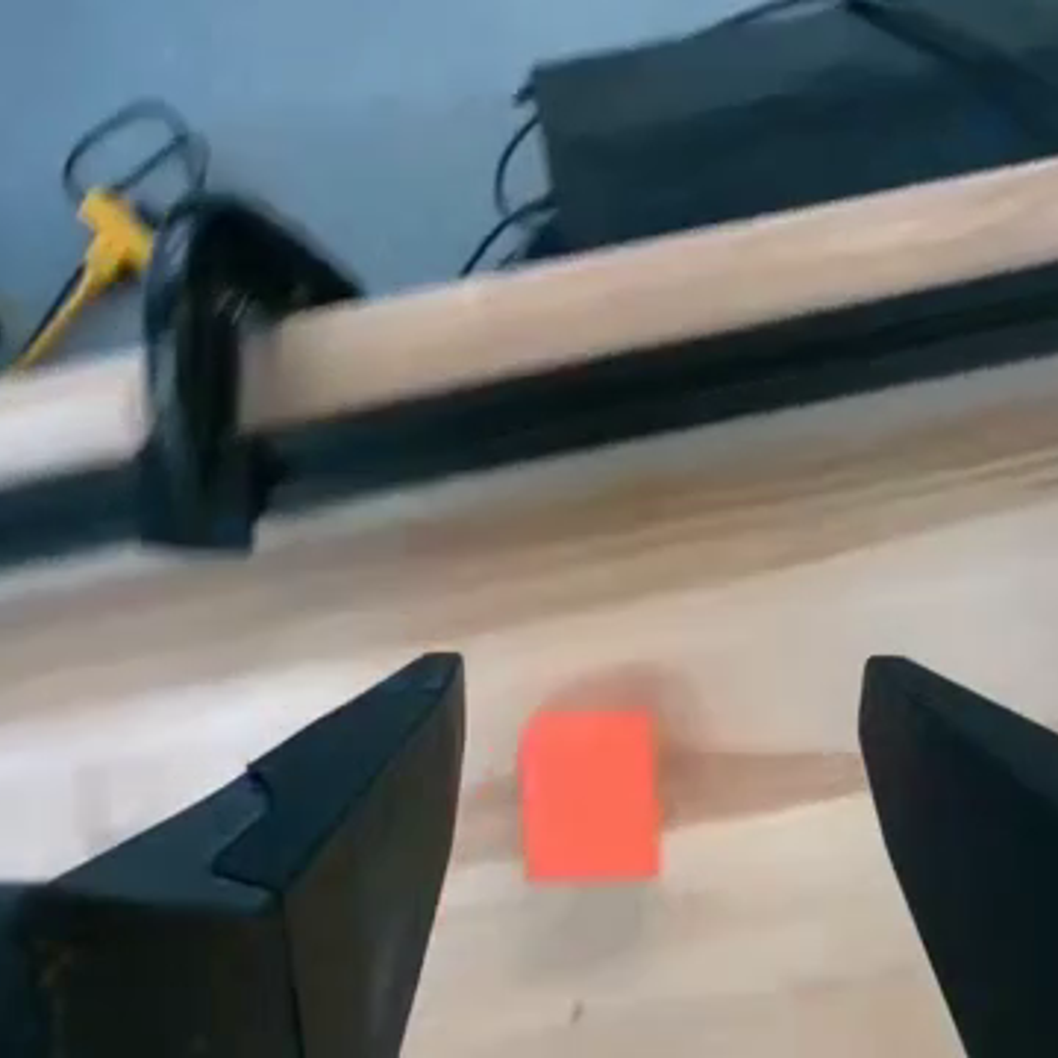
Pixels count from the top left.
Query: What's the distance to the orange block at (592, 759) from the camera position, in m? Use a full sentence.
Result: The estimated depth of the orange block at (592, 759) from the camera is 0.212 m.
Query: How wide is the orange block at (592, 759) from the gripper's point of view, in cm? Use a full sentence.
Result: The orange block at (592, 759) is approximately 3.0 cm in width.
